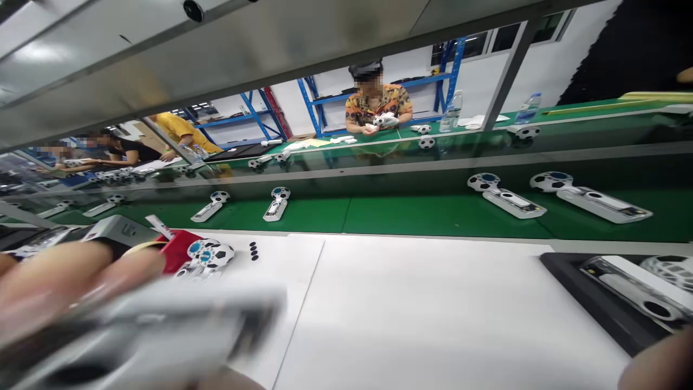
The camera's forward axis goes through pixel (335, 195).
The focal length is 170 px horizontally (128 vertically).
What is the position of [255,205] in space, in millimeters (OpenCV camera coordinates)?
(-332, 55, 710)

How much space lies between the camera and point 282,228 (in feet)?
1.771

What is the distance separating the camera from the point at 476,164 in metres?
0.921

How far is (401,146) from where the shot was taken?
1.304 m

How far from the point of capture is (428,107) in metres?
2.917

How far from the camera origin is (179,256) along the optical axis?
1.331ft

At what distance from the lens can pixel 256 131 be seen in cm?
372.8

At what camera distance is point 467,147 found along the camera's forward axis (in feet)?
3.278

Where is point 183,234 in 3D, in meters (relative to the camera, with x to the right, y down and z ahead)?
(-0.380, 0.127, 0.427)

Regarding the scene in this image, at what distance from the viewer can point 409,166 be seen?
3.812ft

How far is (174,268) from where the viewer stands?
1.282 feet
